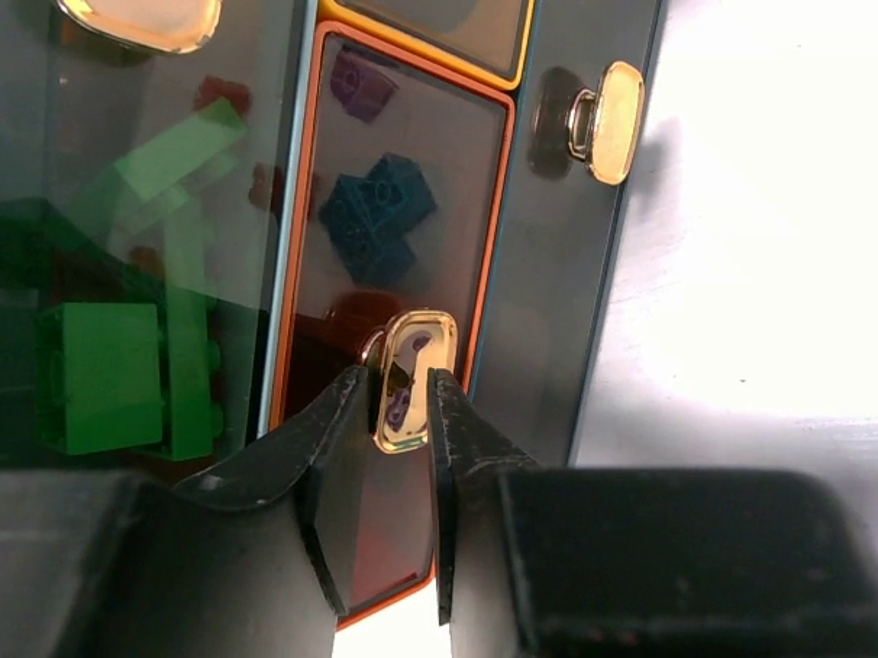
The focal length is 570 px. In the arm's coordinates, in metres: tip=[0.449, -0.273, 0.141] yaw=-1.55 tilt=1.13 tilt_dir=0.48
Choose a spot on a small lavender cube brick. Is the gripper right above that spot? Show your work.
Small lavender cube brick: at (362, 89)
Where the gripper would land: (397, 379)
Gap right in the picture: about 0.009 m, after correcting for the viewing angle (in raw pixels, the point is left of the landing spot)
Gap up in the picture: about 0.068 m
Picture right, in the arm's axes = (cos(yaw), sin(yaw)) = (cos(-1.55), sin(-1.55)) = (0.021, -1.000)
Picture up, in the arm's axes = (-sin(yaw), cos(yaw)) = (1.000, 0.021)
Move = gap right * picture right + gap up * picture up = 0.009 * (0.021, -1.000) + 0.068 * (1.000, 0.021) = (0.068, -0.008) m
Goal = tip + move = (0.449, -0.273) + (0.068, -0.008) = (0.517, -0.281) m
Distance to move = sqrt(0.068^2 + (-0.008)^2) = 0.068 m
Lined up (within 0.02 m)? 0.068 >= 0.02, so no
